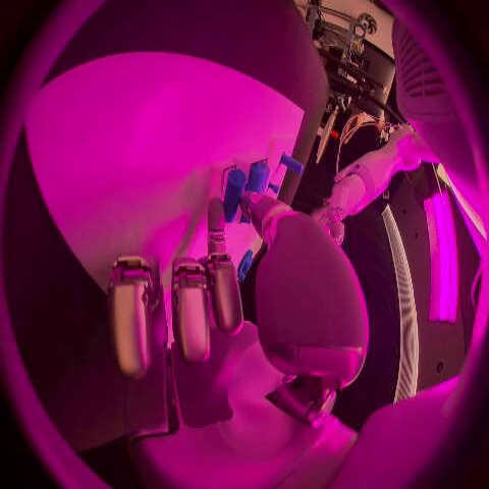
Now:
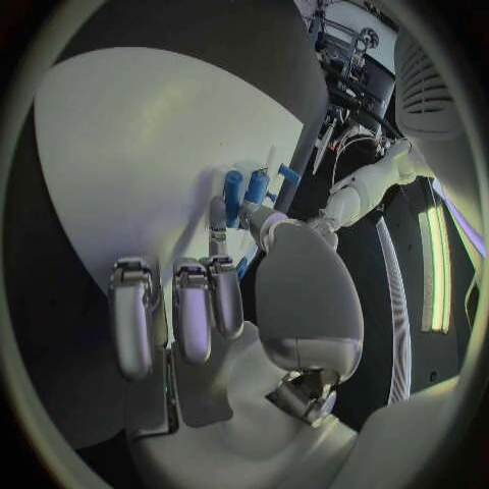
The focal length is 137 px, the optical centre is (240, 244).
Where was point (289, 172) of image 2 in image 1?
[292, 162]
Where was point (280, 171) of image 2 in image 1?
[282, 161]
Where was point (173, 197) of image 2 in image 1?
[172, 196]
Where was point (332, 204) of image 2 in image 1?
[337, 192]
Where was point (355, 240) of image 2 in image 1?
[361, 229]
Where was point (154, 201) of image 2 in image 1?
[153, 202]
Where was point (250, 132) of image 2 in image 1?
[248, 125]
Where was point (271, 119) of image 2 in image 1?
[270, 110]
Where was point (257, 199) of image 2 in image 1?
[259, 190]
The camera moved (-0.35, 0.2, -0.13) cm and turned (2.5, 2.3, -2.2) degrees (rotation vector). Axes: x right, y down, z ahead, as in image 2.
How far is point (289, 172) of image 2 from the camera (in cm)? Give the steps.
In image 1: (292, 162)
Lens distortion: too large to triangulate
Depth by eye: about 23.3 cm
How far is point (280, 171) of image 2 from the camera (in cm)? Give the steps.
In image 1: (282, 161)
Lens distortion: too large to triangulate
Depth by eye: about 24.2 cm
